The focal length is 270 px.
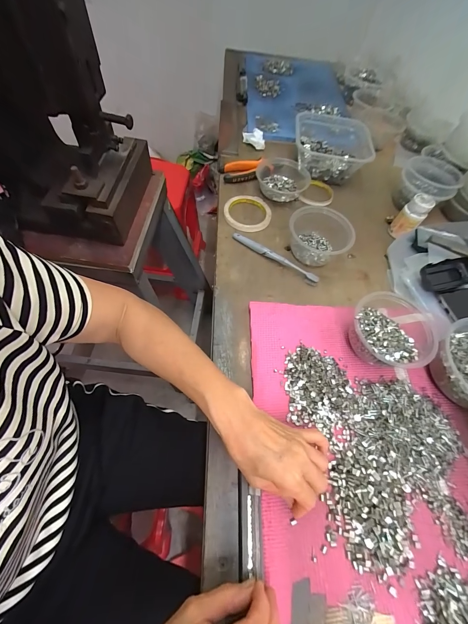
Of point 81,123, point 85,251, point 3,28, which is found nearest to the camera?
point 3,28

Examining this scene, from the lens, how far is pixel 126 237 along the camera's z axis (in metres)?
0.532

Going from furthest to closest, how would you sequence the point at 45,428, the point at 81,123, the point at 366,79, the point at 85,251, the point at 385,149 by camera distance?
the point at 366,79
the point at 385,149
the point at 85,251
the point at 81,123
the point at 45,428

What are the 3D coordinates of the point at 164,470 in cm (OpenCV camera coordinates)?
(-11.4, 26.0, 43.6)

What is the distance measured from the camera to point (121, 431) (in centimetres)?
43.5

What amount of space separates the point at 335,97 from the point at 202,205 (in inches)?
34.38

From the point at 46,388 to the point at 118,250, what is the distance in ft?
1.063

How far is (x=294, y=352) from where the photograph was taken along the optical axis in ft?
1.313

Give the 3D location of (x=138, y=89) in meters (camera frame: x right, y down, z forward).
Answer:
(-0.305, -0.711, 0.847)

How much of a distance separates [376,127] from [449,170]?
0.739 feet

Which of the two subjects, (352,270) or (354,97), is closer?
(352,270)

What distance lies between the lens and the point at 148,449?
0.438 meters

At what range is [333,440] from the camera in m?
0.346

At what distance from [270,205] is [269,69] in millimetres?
615

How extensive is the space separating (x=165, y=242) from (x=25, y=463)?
68.8 cm

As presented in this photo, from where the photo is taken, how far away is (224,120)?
74.8cm

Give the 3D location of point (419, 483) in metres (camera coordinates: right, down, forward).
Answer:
(0.230, 0.212, 0.330)

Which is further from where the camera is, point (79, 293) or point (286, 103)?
point (286, 103)

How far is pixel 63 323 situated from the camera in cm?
27.3

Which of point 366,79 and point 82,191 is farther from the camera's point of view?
point 366,79

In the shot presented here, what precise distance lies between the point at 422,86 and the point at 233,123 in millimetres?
597

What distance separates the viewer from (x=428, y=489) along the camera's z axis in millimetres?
328

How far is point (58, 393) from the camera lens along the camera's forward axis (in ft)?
0.924
